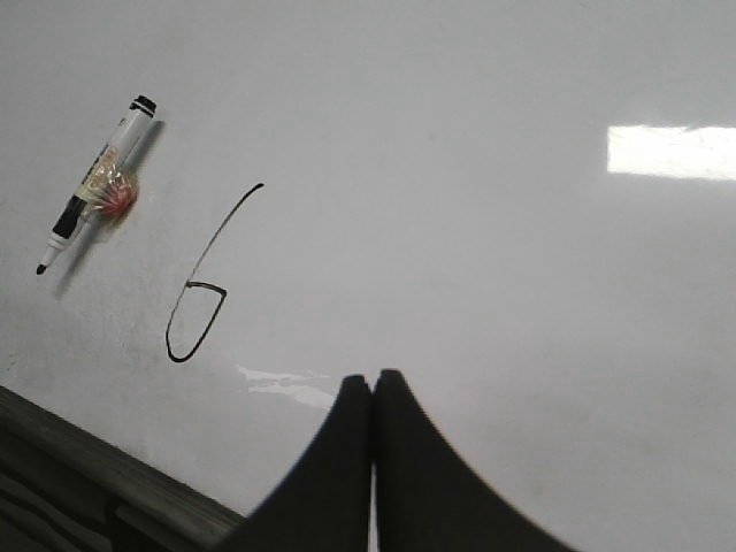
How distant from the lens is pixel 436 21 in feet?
1.027

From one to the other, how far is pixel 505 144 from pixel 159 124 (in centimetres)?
26.4

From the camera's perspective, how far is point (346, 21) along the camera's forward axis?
1.143 ft

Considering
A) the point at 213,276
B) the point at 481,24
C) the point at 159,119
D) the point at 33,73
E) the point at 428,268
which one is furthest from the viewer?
the point at 33,73

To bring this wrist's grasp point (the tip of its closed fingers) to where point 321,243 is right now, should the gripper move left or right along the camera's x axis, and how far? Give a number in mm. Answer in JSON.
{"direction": "left", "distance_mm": 29}

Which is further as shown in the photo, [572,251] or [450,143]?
[450,143]

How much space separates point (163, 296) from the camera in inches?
13.82

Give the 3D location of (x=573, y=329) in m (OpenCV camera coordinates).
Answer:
(0.081, 0.026, 0.229)

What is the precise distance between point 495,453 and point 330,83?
0.748 feet

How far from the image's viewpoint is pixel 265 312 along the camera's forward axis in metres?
0.309

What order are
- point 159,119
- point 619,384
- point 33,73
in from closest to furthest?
1. point 619,384
2. point 159,119
3. point 33,73

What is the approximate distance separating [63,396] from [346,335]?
0.695 ft

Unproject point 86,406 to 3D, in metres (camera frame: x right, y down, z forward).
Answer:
(-0.178, 0.089, 0.353)

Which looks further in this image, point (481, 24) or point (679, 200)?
point (481, 24)

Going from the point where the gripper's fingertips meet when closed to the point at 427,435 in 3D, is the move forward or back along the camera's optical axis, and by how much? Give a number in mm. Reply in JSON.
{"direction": "back", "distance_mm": 29}

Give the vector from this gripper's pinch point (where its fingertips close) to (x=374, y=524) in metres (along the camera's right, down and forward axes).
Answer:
(0.000, 0.066, 0.095)

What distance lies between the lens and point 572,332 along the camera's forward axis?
22.8 centimetres

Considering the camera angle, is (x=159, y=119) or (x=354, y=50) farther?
(x=159, y=119)

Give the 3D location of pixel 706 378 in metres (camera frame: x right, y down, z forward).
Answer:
(0.119, 0.041, 0.202)

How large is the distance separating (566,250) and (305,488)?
192 millimetres

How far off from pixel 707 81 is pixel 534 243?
0.312 feet

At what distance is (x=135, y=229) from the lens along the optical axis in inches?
15.20

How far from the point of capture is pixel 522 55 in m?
0.280

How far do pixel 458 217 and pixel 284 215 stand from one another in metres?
0.107

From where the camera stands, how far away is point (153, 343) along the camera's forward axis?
13.49 inches

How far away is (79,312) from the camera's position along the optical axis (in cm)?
38.6

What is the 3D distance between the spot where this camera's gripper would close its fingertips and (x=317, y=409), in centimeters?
16.4
